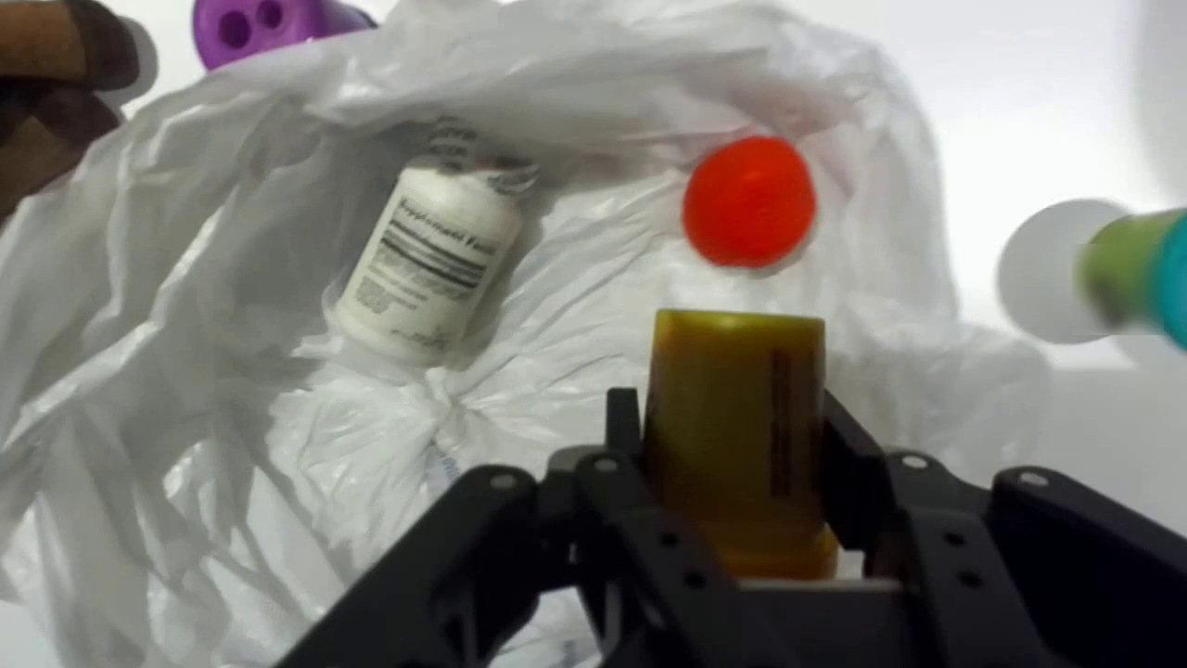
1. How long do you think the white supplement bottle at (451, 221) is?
0.069 m
